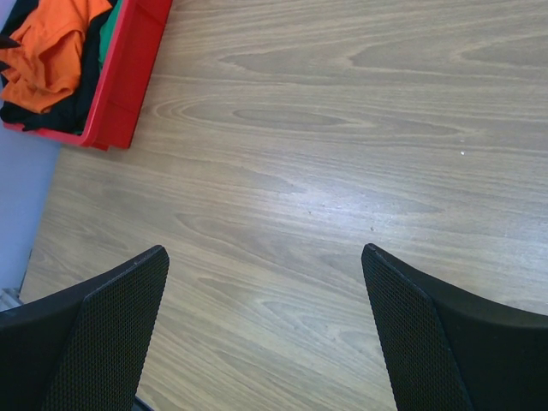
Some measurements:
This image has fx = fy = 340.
Q: From where this photo was taken, how far away is pixel column 293, row 47 (metres)? Tell me briefly.
A: 0.400 metres.
Q: How much depth separates pixel column 108, row 113 from pixel column 50, row 238 (metres)? Tell me briefly.
A: 0.130 metres behind.
Q: Work out how far pixel column 202, row 380 is from the camera's viewpoint. Give it in metres. Answer in a sentence.
A: It's 0.394 metres away.
Q: Quick one: depth of pixel column 491, row 157 (metres)? Tell me briefly.
A: Roughly 0.281 metres from the viewpoint.
Q: What is the depth value of pixel column 65, row 297 (metres)? Tell me briefly.
A: Looks like 0.089 metres.
Q: Give the depth of pixel column 62, row 223 relative to the camera. Give it in metres. Tell me briefly.
A: Around 0.596 metres.
Q: Tell me how far it is between pixel column 50, row 238 and pixel column 62, row 223. Give it in metres. Tell me briefly.
A: About 0.047 metres, straight-line.
Q: How far is pixel column 65, row 297 from pixel column 293, row 47 (metres)? Tell me briefly.
A: Roughly 0.386 metres.
